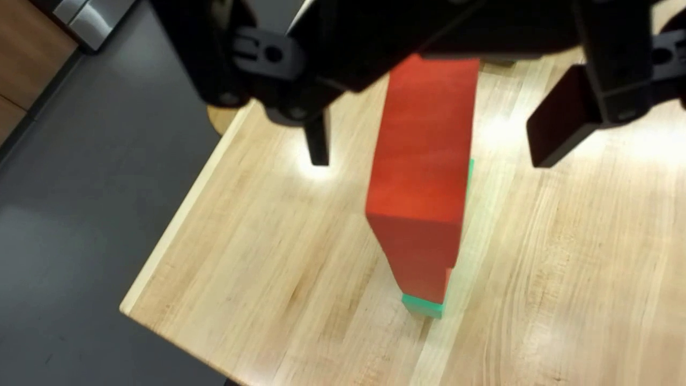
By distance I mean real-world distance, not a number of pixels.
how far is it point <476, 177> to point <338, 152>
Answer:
approximately 14.5 cm
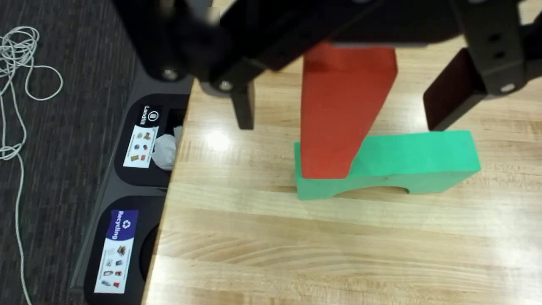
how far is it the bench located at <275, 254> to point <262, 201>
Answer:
approximately 4.9 cm
